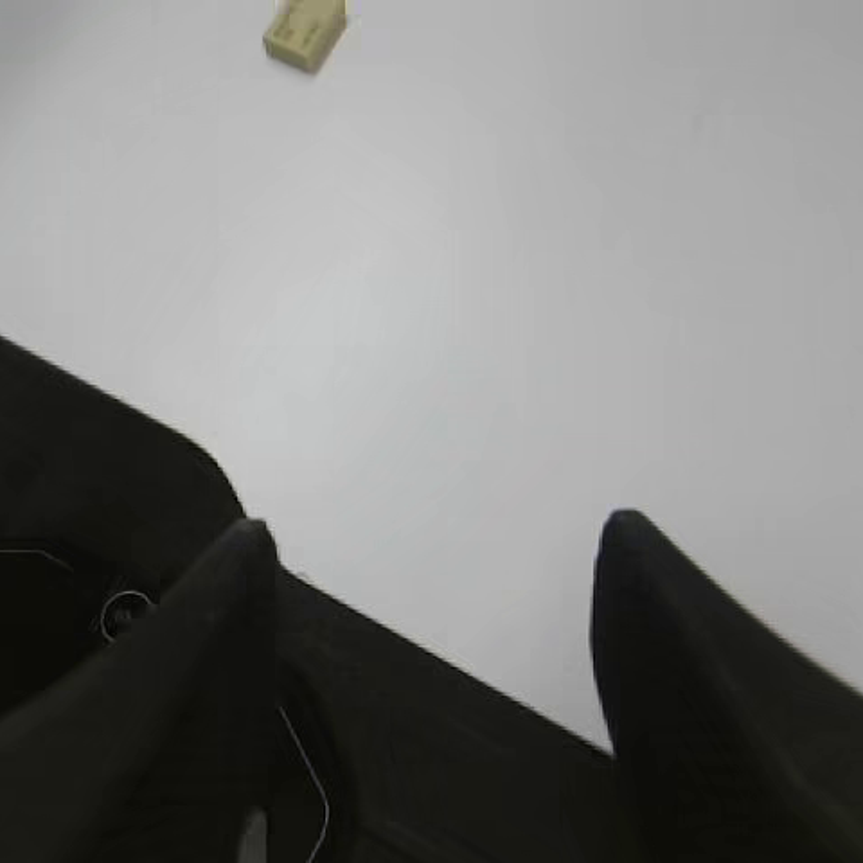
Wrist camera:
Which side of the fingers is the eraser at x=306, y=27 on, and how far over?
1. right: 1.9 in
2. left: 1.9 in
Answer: 2.
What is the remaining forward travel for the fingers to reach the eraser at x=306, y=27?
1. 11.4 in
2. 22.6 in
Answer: 1.
